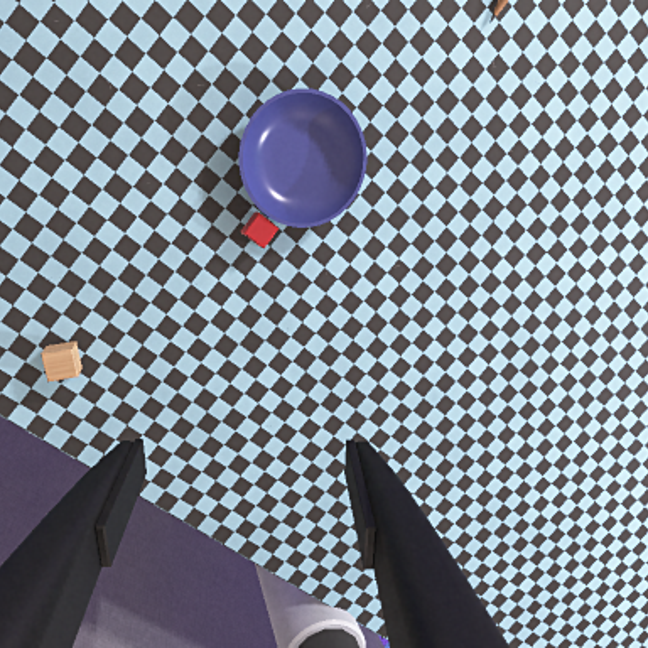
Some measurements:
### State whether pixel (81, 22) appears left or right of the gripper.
Left!

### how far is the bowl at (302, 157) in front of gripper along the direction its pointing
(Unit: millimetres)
Still 313 mm.

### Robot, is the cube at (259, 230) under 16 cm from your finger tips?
No

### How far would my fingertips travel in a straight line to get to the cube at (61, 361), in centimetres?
29.2 cm in a straight line.

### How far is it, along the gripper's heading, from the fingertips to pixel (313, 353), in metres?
About 0.302 m, forward only.

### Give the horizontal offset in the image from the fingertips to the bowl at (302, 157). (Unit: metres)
0.030 m to the right, approximately.

